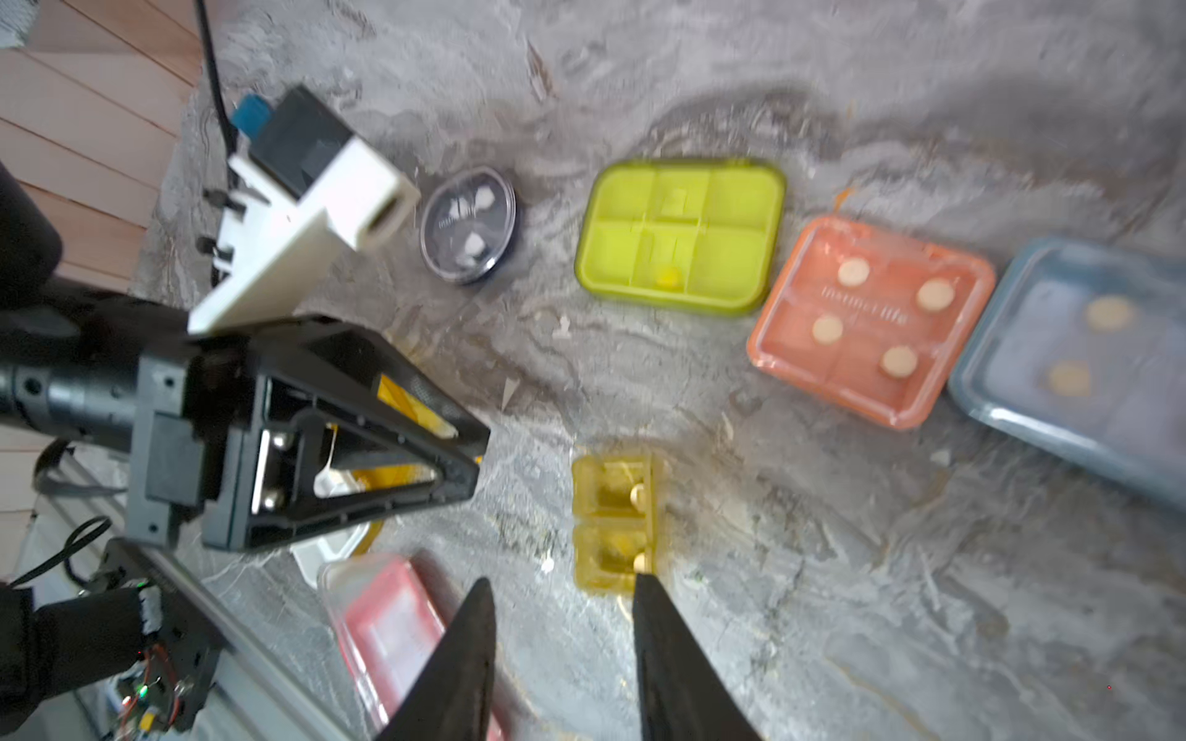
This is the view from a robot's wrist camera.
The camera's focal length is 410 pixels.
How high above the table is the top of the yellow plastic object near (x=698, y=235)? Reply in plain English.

Measured up from the table, the highest point of the yellow plastic object near (x=698, y=235) is at 0.9 in.

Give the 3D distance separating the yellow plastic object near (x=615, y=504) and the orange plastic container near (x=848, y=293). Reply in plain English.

A string stretched from the yellow plastic object near (x=615, y=504) to the orange plastic container near (x=848, y=293) would measure 5.4 in.

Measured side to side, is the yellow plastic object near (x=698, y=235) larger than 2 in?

Yes

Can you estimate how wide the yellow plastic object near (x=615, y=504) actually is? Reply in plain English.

Edge to edge, the yellow plastic object near (x=615, y=504) spans 1.5 in.

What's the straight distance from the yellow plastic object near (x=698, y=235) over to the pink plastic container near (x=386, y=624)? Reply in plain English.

The real-world distance between the yellow plastic object near (x=698, y=235) and the pink plastic container near (x=386, y=624) is approximately 10.8 in.

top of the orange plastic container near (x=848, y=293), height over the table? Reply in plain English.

The top of the orange plastic container near (x=848, y=293) is 0.8 in above the table.

